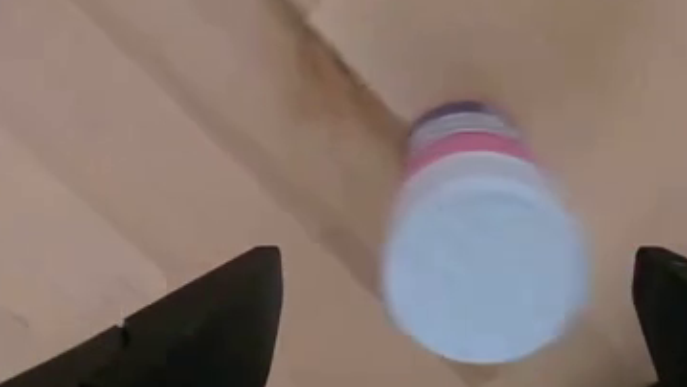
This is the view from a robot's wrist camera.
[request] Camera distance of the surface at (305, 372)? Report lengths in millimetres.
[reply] approximately 210 millimetres
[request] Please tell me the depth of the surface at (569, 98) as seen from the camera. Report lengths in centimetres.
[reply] approximately 16.8 centimetres
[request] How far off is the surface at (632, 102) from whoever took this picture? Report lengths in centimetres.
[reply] approximately 16.5 centimetres
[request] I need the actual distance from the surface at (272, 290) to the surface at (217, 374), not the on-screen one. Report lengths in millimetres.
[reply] approximately 22 millimetres
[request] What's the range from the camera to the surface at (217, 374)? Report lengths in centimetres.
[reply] approximately 8.1 centimetres
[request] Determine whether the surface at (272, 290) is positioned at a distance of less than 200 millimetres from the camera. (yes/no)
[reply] yes
